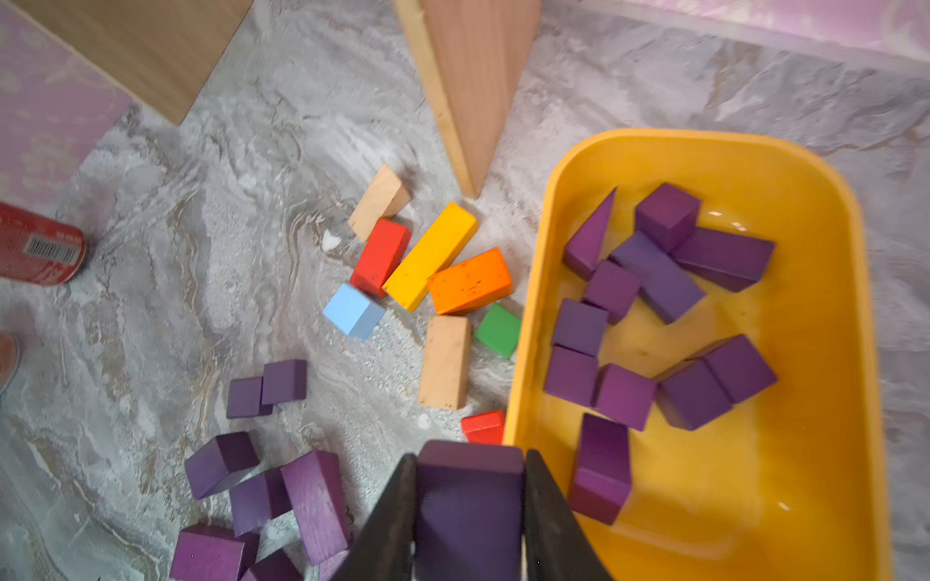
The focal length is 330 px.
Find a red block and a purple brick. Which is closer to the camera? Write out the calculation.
Red block: at (389, 238), depth ≈ 28.0 cm
Purple brick: at (602, 481), depth ≈ 19.1 cm
Depths: 19.1 < 28.0
Closer to the camera: purple brick
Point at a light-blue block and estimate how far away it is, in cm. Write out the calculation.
Location: (350, 309)
Edge pixels: (332, 297), (374, 327)
Span in the image = √((374 - 332)² + (327 - 297)²) = 52 px
Actual span ≈ 3.9 cm
Depth = focal length · actual span / span in the image = 330 · 3.9 / 52 = 24.8 cm
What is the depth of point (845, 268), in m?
0.169
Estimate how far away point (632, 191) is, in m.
0.247
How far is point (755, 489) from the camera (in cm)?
19.6
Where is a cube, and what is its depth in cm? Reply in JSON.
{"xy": [224, 461], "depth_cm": 24.0}
